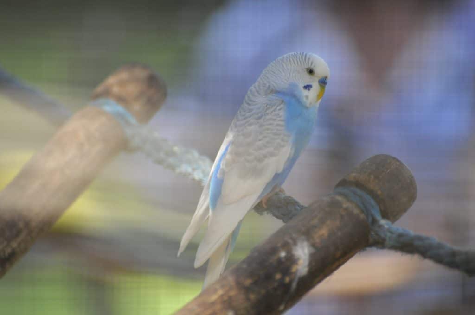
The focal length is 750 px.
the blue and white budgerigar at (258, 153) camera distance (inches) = 18.8
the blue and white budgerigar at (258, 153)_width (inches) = 1.8
